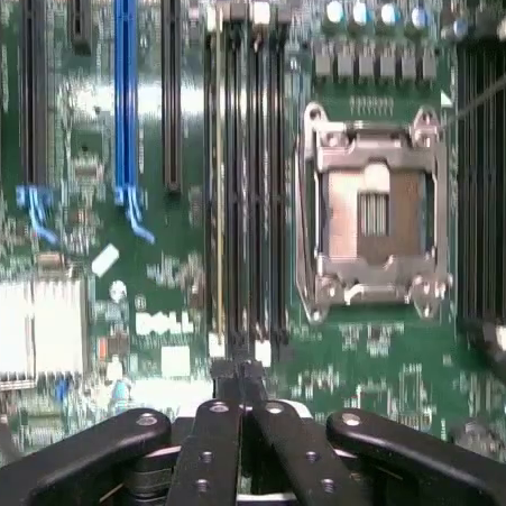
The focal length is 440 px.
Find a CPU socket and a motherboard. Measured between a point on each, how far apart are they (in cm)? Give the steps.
CPU socket: pixel (369, 180), depth ≈ 21.1 cm
Motherboard: pixel (237, 169), depth ≈ 20.6 cm
Difference across the image ≈ 6.4 cm
Depth difference = 21.1 - 20.6 = 0.5 cm
Straight-line distance = √(difference across the image² + depth difference²) = √(6.4² + 0.5²) = 6.4 cm
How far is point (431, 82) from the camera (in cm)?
21.5
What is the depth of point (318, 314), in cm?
21.4
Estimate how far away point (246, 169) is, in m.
0.21
